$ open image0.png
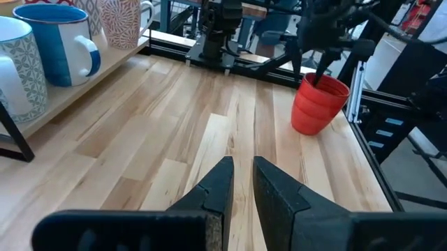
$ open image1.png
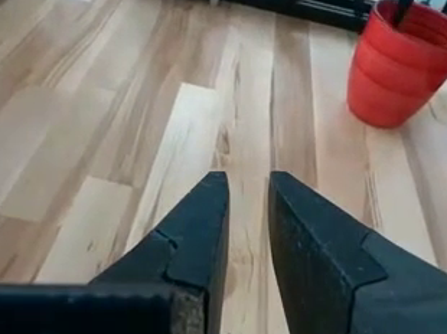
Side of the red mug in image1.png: right.
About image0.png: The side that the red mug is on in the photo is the right.
